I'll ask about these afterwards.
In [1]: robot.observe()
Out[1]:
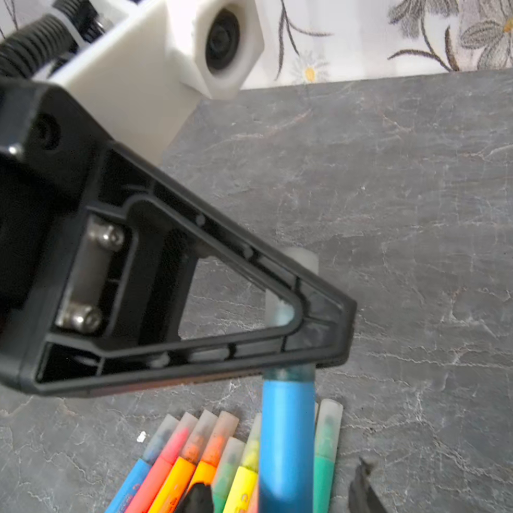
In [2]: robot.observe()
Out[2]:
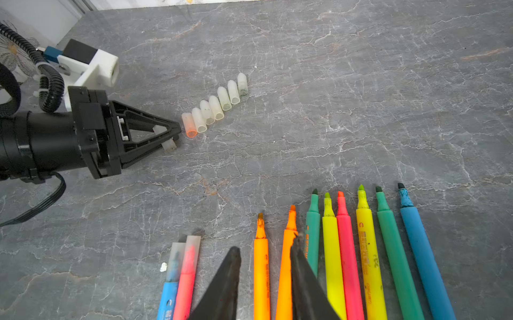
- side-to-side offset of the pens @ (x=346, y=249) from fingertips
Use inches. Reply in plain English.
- Taken left-right from the claw, the pens @ (x=346, y=249) is located 3.3 in to the right.
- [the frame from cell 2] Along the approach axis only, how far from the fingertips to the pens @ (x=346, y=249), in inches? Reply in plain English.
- The remaining forward travel before the fingers are even with the pens @ (x=346, y=249) is 2.2 in.
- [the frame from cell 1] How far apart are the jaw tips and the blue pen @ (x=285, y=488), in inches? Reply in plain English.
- The distance from the fingertips to the blue pen @ (x=285, y=488) is 0.6 in.
